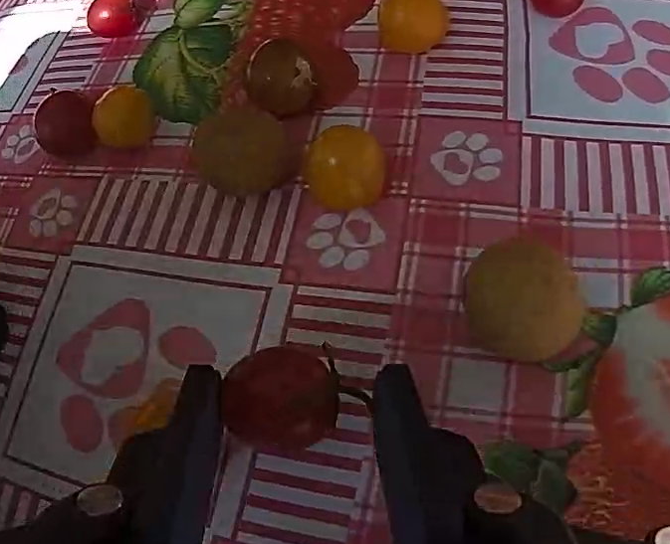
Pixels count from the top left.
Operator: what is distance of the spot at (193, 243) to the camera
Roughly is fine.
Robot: approx. 17 cm
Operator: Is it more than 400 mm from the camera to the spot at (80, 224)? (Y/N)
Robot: N
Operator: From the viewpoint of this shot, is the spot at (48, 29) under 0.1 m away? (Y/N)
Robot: N
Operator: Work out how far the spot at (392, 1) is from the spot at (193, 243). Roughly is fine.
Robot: approx. 9 cm
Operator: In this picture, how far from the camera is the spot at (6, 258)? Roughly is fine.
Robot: approx. 18 cm
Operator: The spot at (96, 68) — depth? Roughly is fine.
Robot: approx. 21 cm
